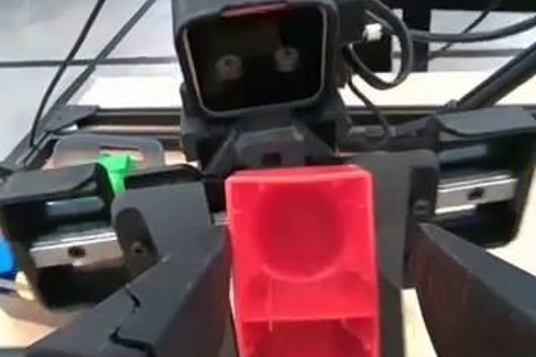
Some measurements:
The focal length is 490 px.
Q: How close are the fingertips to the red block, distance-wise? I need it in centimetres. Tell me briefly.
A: About 0.9 centimetres.
